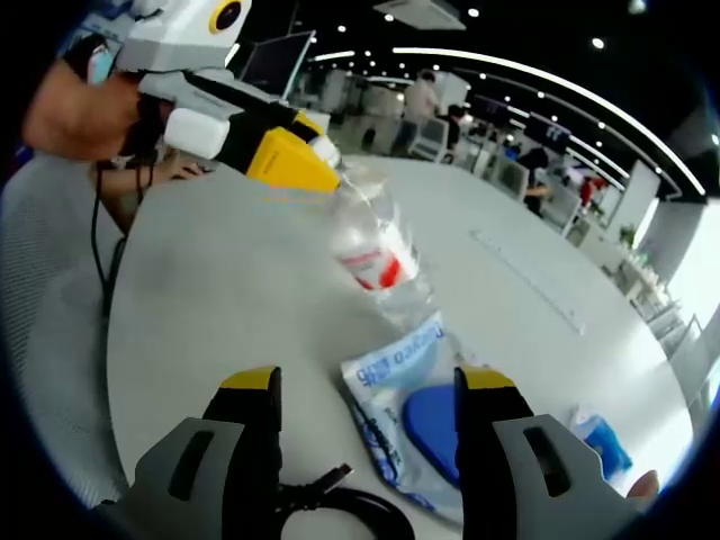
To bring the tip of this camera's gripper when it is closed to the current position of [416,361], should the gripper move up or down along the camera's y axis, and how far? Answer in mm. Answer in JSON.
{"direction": "down", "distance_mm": 24}

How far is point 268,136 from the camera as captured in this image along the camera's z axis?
0.302 ft

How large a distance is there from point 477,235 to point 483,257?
78mm

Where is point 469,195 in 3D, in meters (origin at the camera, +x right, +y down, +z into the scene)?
(0.326, -0.218, 0.670)

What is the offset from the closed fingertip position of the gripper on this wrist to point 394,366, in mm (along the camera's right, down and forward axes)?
(12, 23, 46)

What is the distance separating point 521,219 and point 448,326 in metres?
0.620

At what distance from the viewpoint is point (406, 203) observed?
47.6 cm

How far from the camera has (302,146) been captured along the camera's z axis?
4.16 inches

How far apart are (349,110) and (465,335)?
5267 millimetres

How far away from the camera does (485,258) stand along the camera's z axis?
0.375 m

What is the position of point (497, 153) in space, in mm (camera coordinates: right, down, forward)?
(1943, -1634, 2821)

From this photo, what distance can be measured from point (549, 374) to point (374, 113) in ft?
16.554

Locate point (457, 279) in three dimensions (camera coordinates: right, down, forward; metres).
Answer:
(0.126, 0.019, 0.309)

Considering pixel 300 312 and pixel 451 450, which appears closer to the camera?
pixel 451 450

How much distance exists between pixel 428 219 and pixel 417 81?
3.236m

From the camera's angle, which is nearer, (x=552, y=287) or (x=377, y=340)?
(x=377, y=340)

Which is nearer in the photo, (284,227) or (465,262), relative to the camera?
(284,227)

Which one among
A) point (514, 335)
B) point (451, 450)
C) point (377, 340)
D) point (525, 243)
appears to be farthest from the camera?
point (525, 243)

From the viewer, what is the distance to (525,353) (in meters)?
0.225

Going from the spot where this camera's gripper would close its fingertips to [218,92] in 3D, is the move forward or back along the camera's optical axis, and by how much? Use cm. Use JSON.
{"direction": "back", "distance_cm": 2.2}

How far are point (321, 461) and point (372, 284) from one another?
136 mm

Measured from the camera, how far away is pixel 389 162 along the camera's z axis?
0.732 meters

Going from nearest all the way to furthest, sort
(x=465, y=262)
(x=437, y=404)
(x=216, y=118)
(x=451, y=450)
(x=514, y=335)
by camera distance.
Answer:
(x=216, y=118), (x=451, y=450), (x=437, y=404), (x=514, y=335), (x=465, y=262)

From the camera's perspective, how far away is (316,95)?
12.898ft

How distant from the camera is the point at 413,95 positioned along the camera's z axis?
8.466 ft

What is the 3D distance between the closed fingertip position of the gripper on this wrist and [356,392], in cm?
4.7

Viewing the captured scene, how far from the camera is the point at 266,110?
127 mm
